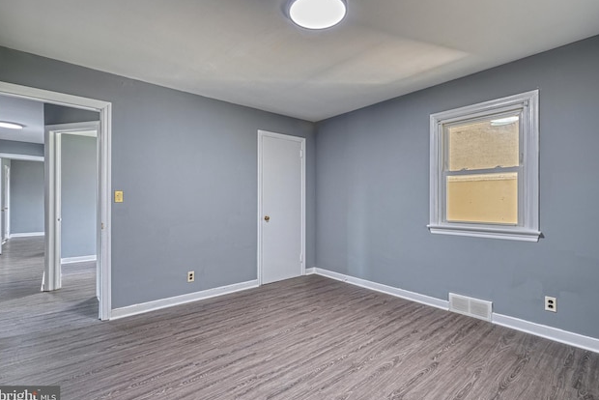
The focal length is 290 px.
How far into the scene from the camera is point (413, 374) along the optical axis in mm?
2063

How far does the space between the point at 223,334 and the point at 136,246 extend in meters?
1.40

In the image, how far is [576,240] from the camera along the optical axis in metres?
2.40

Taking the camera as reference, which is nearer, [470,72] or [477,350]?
[477,350]

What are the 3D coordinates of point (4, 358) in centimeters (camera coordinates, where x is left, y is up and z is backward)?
(227, -122, -225)

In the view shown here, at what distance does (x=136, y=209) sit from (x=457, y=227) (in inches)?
138

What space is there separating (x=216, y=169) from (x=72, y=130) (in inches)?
79.1

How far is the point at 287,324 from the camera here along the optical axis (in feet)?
9.54

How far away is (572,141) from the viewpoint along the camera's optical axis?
2.42 meters

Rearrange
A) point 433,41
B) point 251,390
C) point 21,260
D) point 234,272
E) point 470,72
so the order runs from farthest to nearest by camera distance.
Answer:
point 21,260
point 234,272
point 470,72
point 433,41
point 251,390

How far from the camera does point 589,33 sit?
2.26 metres

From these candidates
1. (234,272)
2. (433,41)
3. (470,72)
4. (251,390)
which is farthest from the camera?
(234,272)

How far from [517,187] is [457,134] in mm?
832

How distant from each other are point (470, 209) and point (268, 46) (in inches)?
103

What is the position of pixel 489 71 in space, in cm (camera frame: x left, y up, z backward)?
(-189, 128, -288)

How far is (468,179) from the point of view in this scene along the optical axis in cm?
311

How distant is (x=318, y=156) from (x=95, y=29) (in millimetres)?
3307

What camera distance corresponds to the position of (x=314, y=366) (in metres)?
2.17

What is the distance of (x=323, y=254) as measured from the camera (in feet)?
15.7

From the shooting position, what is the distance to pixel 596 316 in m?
2.31

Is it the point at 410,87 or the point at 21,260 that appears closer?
the point at 410,87

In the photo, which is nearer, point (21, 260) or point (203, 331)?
point (203, 331)

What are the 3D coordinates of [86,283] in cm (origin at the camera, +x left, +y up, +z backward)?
(315, -124, -431)
